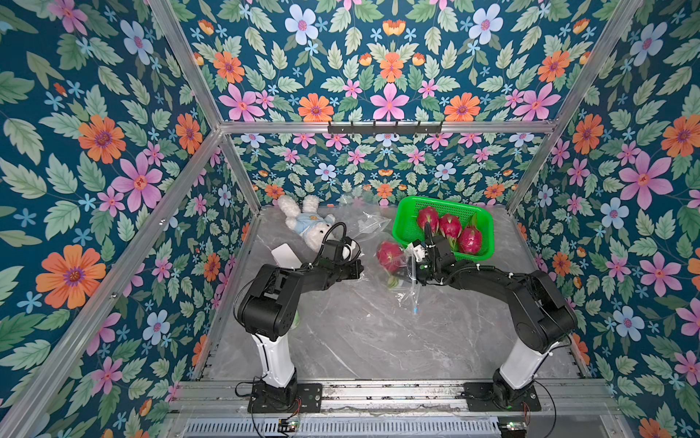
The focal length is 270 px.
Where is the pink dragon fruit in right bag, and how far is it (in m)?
(450, 225), 1.045 m
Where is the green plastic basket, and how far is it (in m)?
(406, 227), 1.140 m
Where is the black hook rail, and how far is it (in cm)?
(352, 129), 92.7 cm
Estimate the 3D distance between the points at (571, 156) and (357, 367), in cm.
98.6
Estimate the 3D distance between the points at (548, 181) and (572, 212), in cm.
17.3
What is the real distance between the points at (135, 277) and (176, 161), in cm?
33.7
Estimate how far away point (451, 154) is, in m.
1.05
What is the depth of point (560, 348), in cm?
84.4
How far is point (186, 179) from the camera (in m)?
0.76
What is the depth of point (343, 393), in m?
0.76
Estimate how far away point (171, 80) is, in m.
0.75
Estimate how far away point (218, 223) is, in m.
0.99
